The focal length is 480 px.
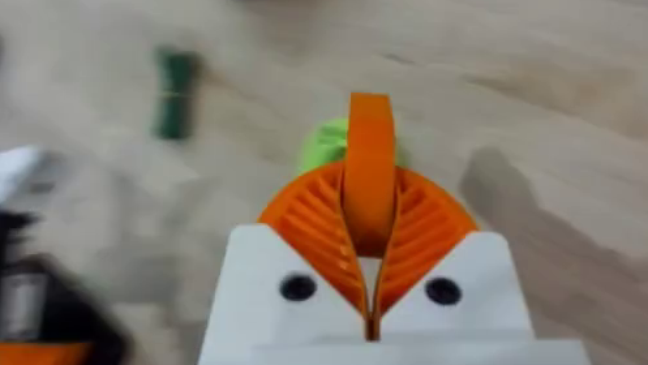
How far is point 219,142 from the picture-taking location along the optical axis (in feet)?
1.72

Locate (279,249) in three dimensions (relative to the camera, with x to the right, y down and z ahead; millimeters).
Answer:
(-14, 22, 157)

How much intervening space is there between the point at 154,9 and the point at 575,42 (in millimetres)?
507

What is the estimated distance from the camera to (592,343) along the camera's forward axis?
30.8cm

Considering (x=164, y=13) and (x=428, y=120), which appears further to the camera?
(x=164, y=13)

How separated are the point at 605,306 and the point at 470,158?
14.0cm

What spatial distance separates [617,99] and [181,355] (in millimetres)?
463

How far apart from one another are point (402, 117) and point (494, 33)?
0.10m

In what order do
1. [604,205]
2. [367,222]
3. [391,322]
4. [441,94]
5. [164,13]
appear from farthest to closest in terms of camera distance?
[164,13] > [441,94] > [604,205] > [367,222] > [391,322]

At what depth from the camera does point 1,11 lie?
2.809ft

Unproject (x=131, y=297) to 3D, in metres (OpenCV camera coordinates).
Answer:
(-0.219, 0.131, 0.565)

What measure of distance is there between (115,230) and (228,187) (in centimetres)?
18.5

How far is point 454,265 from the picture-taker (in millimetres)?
145

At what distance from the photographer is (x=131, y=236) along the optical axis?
58.0 cm

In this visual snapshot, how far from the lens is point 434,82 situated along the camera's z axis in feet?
1.31

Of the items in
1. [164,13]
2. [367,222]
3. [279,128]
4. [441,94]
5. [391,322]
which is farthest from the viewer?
[164,13]

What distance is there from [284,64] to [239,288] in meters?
0.38

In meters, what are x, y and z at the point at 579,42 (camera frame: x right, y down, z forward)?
(0.191, -0.105, 0.341)

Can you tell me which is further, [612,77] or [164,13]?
[164,13]

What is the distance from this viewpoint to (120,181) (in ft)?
1.99

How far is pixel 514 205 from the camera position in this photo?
0.35m

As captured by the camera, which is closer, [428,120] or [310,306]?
[310,306]

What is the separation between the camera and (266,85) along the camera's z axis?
0.50m
